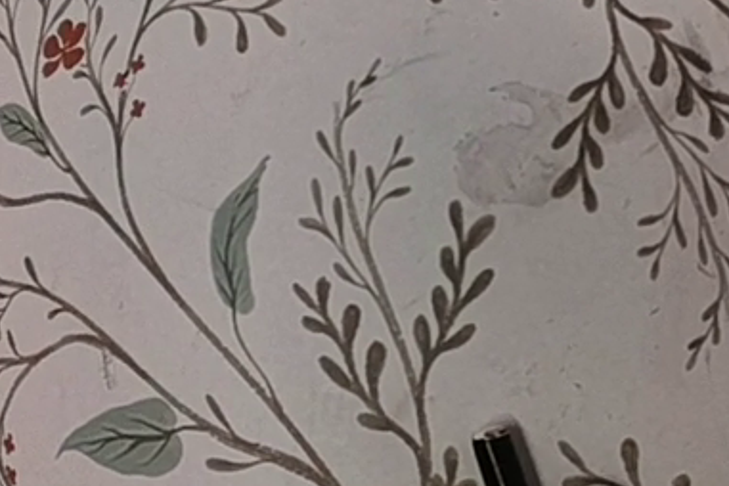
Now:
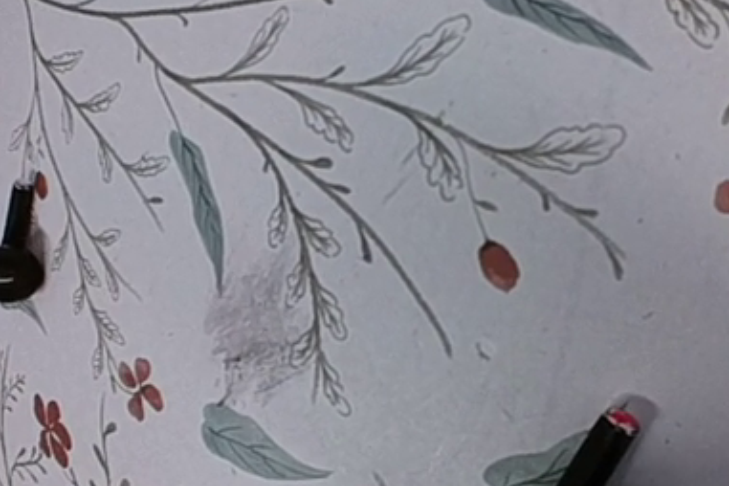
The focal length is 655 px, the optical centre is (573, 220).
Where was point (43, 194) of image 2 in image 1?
out of view
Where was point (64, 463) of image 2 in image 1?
out of view
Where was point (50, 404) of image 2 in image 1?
out of view
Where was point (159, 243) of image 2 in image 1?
out of view
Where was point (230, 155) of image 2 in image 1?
out of view
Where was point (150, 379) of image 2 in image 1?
out of view
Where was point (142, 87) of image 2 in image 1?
out of view
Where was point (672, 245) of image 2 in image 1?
out of view
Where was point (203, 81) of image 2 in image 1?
out of view
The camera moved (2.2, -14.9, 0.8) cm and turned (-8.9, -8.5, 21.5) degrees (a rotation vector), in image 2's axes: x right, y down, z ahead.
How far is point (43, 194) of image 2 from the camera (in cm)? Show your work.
Same point in image 1: out of view, so can't triangulate
Estimated depth ≈ 12.9 cm
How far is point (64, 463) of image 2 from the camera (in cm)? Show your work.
Same point in image 1: out of view, so can't triangulate
Estimated depth ≈ 12.6 cm
